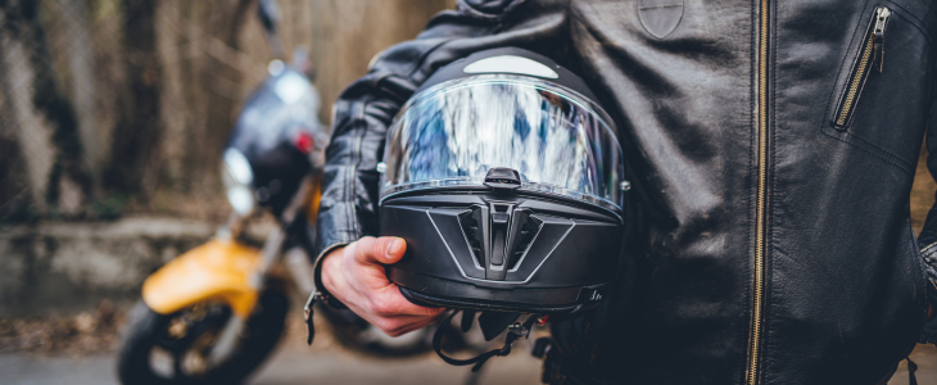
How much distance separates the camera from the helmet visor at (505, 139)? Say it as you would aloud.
five hundred seventy-four millimetres
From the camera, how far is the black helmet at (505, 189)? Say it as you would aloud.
five hundred forty-two millimetres
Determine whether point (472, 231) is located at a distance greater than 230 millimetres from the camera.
yes
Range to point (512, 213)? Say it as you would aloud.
five hundred forty millimetres
